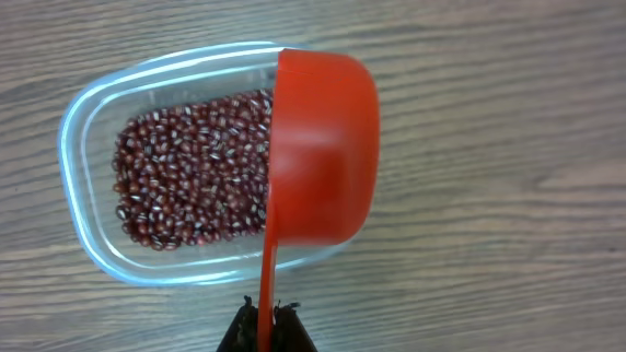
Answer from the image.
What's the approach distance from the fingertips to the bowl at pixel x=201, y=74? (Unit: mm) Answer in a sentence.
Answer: The along-axis distance from the fingertips to the bowl at pixel x=201, y=74 works out to 119 mm.
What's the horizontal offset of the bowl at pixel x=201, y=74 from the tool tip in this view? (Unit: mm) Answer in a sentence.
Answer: Centering the tool tip on the bowl at pixel x=201, y=74 calls for a sideways translation of 38 mm left.
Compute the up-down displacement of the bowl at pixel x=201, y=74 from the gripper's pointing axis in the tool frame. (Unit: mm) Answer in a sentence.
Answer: The up/down offset of the bowl at pixel x=201, y=74 from the tool axis, in the gripper's frame, is 52 mm up.
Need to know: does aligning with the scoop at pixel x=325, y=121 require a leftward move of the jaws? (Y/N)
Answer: N.
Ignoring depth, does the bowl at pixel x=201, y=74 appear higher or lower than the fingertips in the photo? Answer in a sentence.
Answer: The bowl at pixel x=201, y=74 is higher in the photo.
